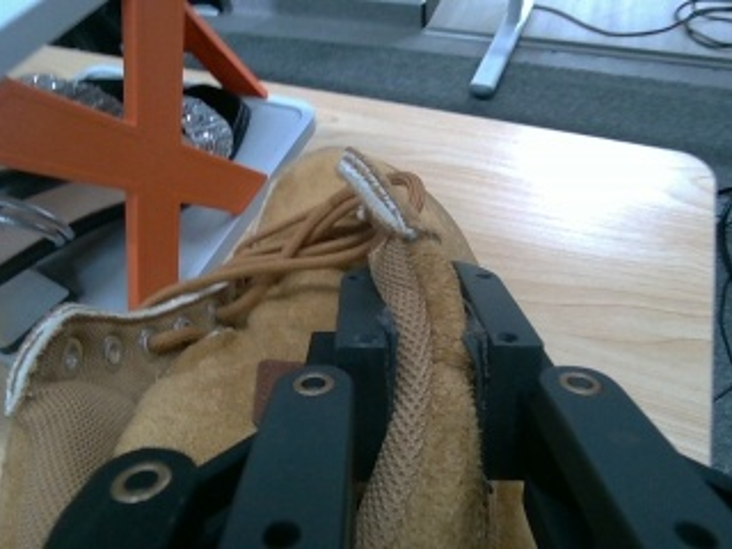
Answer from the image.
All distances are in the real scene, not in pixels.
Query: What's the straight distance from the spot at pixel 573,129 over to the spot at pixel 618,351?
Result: 117.1 cm
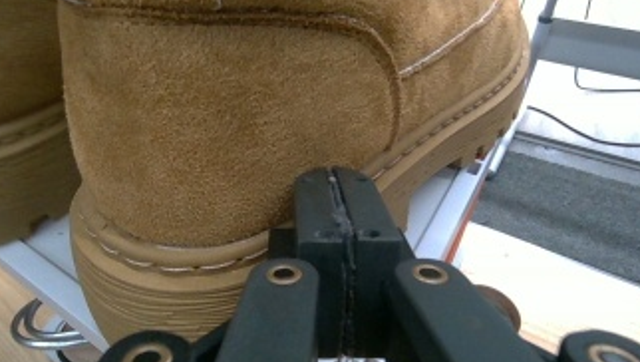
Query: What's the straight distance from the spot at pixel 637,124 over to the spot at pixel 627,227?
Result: 58.5 cm
